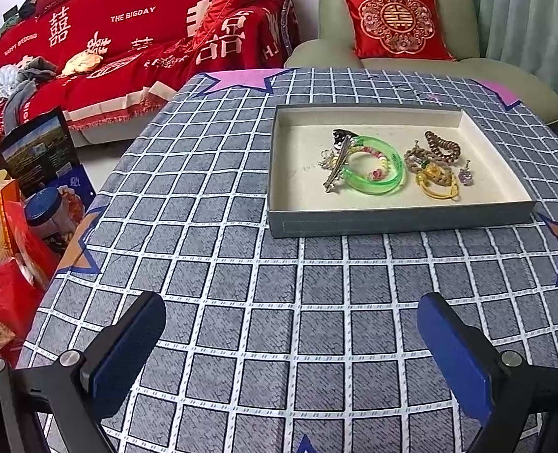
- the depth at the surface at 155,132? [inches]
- 17.4in
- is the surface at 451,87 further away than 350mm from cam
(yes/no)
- yes
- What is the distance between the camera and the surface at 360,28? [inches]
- 37.7in
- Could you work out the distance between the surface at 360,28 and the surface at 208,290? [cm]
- 114.0cm
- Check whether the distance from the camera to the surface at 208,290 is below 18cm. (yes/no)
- no
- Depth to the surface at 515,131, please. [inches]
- 15.8in
